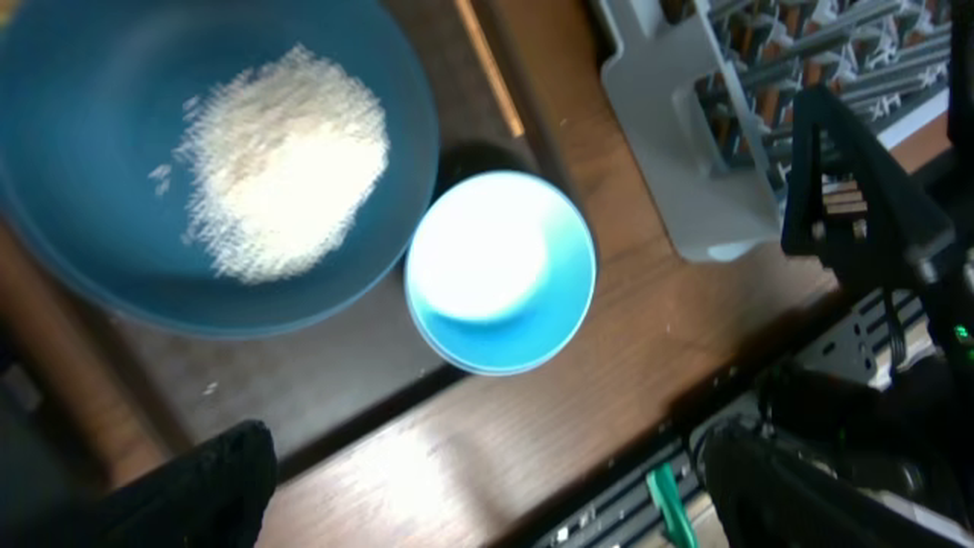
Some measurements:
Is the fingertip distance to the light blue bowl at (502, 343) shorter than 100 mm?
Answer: No
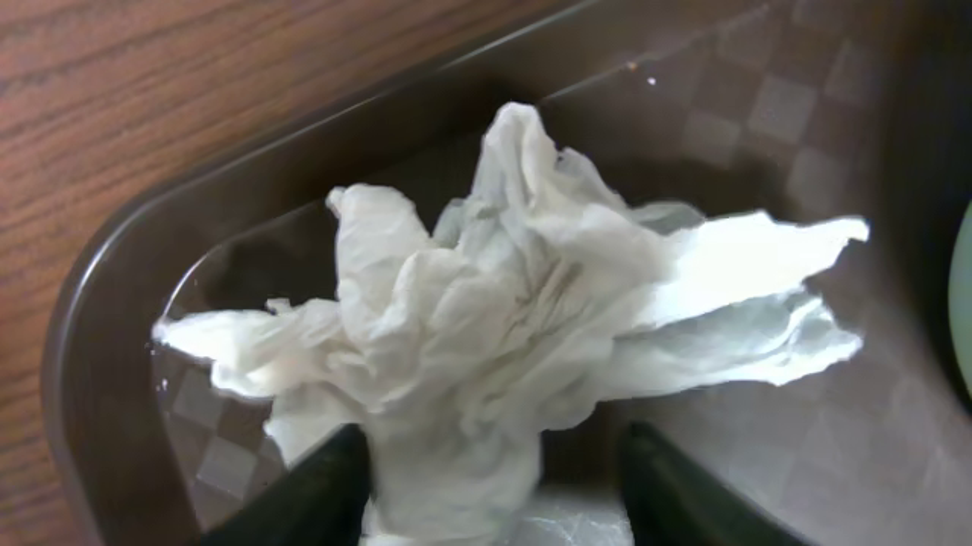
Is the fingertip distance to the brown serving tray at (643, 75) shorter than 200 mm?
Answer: Yes
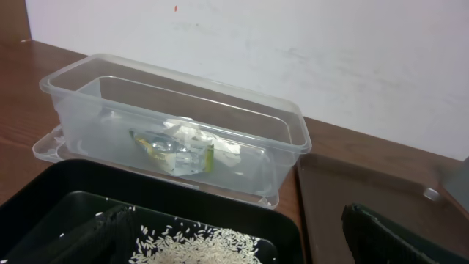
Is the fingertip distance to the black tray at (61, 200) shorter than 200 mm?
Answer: No
